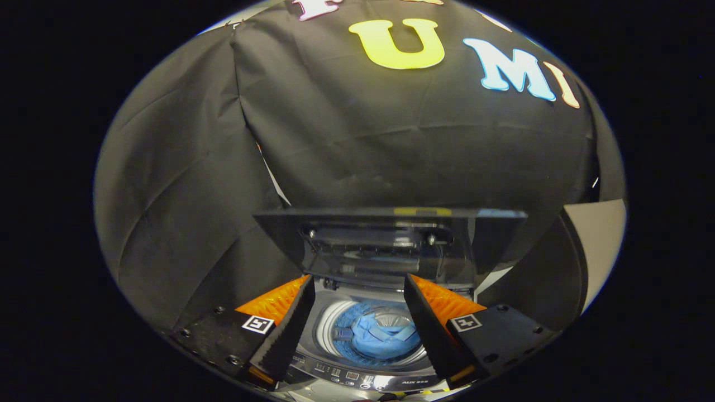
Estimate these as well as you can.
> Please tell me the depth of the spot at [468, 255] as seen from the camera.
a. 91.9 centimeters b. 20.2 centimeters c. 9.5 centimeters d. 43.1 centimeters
b. 20.2 centimeters
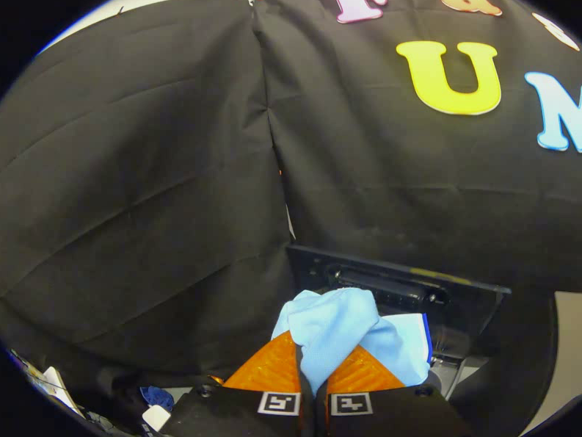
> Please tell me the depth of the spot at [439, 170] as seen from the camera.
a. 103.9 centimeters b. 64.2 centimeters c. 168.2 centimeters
b. 64.2 centimeters
